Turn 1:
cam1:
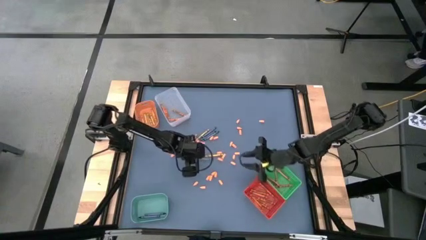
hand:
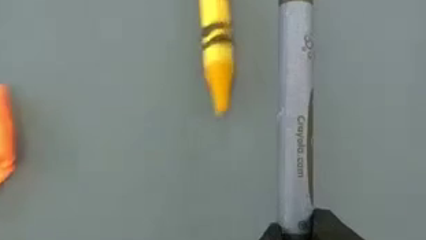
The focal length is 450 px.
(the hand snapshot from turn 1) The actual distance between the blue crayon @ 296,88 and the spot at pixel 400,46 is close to five centimetres.
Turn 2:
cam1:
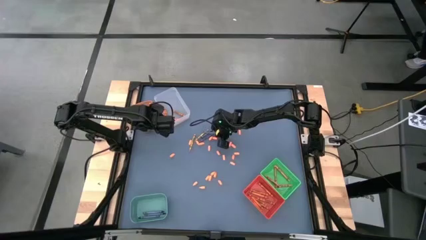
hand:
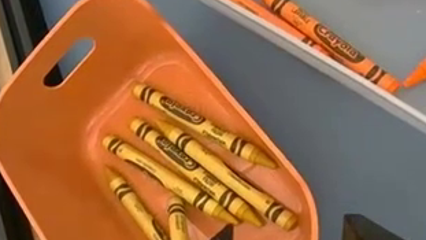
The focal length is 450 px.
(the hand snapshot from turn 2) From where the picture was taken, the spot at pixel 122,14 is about twenty-one centimetres away.
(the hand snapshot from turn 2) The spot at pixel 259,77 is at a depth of twenty-three centimetres.
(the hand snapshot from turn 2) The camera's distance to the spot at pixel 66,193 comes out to twenty-three centimetres.
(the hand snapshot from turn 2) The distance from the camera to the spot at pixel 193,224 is twenty-three centimetres.
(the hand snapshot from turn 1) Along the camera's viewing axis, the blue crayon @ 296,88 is ten centimetres out.
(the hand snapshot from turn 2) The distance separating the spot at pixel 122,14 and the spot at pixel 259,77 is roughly seven centimetres.
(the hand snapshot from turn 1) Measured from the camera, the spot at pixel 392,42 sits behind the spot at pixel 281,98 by three centimetres.
